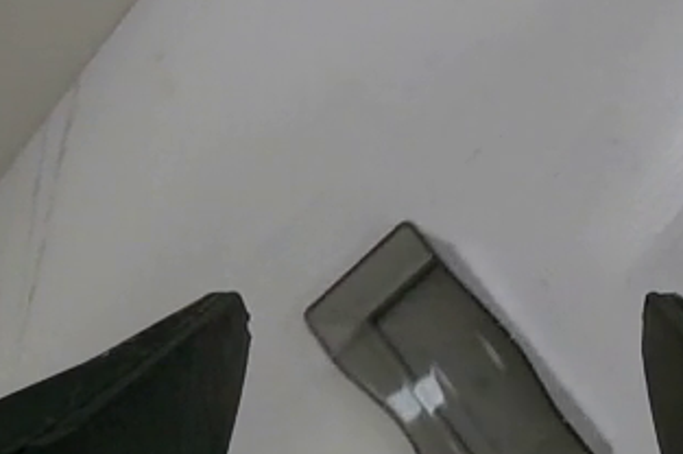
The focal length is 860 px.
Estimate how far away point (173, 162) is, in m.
0.571
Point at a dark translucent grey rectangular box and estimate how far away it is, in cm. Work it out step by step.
Location: (454, 391)
Opposite edges: (400, 424), (516, 343)
Span in the image = √((516 − 400)² + (424 − 343)²) = 141 px
Actual span ≈ 7.8 cm
Distance = focal length × actual span / span in the image = 860 × 7.8 / 141 = 47.6 cm
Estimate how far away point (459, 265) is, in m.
0.499
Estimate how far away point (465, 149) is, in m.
0.508
